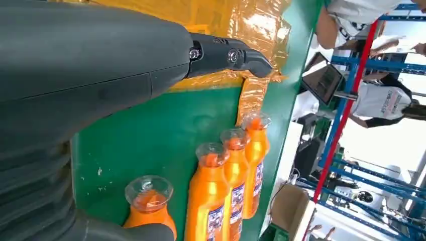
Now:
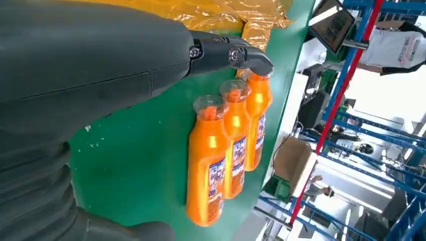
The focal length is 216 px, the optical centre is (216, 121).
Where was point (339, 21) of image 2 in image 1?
[329, 77]
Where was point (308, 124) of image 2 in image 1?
[304, 171]
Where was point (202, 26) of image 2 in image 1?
[208, 82]
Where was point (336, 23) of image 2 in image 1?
[326, 79]
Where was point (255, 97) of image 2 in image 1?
[254, 145]
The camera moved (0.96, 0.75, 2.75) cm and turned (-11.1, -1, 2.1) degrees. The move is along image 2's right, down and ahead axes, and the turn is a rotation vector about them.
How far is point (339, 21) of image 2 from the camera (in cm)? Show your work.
Same point in image 1: (329, 77)
Lens distortion: small
With the camera's turn undone = (329, 77) rotated by (11.1, 1, -2.1) degrees = (339, 26)
Shift in y = 26 - 21 = 5 px, too small to triangulate
Depth by eye: about 80.4 cm
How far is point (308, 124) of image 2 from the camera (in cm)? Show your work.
Same point in image 1: (304, 171)
Lens distortion: small
With the camera's turn undone = (304, 171) rotated by (11.1, 1, -2.1) degrees = (307, 125)
Shift in x = 307 - 308 = -1 px, too small to triangulate
Depth by eye: about 117.6 cm
